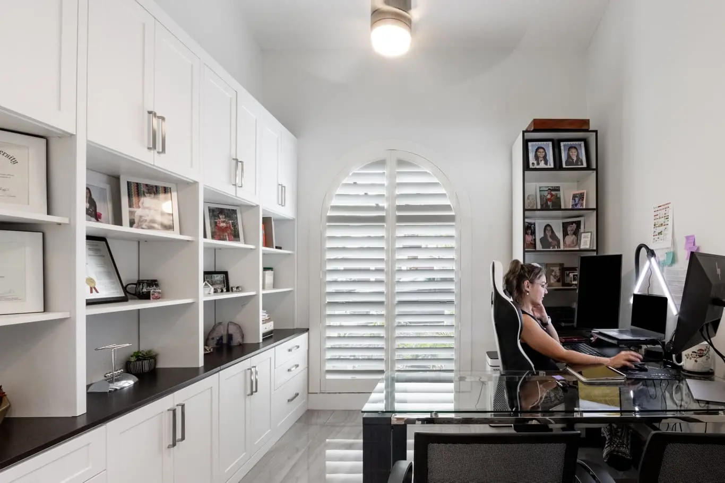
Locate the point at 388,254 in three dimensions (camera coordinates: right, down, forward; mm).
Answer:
(240, 116, 4582)

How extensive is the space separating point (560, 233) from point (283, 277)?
2.48 meters

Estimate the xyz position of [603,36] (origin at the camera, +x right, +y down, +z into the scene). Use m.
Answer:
(2.01, -1.72, 4.19)

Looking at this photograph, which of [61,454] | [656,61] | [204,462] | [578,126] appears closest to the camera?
[61,454]

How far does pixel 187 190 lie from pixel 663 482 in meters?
2.44

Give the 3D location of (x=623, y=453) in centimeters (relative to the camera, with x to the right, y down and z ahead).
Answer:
(151, 123, 291)

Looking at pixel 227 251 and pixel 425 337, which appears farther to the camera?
pixel 425 337

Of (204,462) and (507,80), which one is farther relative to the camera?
(507,80)

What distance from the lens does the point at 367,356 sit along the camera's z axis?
4582mm

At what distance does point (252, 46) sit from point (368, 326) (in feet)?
9.00

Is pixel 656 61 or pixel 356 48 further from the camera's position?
pixel 356 48

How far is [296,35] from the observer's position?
180 inches

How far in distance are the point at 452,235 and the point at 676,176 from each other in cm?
194

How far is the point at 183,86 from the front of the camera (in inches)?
103

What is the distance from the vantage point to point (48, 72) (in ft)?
5.49

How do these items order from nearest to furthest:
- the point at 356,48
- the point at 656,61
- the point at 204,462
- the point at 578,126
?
the point at 204,462 → the point at 656,61 → the point at 578,126 → the point at 356,48

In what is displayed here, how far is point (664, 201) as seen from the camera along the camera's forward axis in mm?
3125

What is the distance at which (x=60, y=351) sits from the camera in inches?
69.5

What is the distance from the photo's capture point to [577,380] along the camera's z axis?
6.92ft

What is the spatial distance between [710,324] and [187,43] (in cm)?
291

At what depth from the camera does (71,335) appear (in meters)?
1.76

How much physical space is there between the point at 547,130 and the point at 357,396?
283cm

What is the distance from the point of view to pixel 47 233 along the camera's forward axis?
1.80 metres
